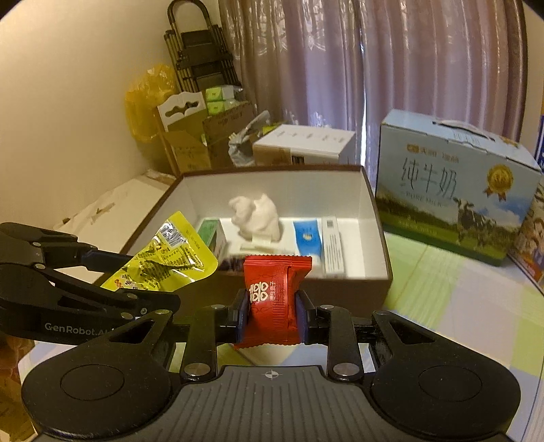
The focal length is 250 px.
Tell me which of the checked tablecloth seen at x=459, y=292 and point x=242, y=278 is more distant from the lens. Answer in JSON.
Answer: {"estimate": "checked tablecloth seen at x=459, y=292"}
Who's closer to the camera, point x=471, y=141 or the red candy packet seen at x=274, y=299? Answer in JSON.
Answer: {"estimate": "red candy packet seen at x=274, y=299"}
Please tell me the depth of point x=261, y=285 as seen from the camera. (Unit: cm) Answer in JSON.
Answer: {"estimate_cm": 13.8}
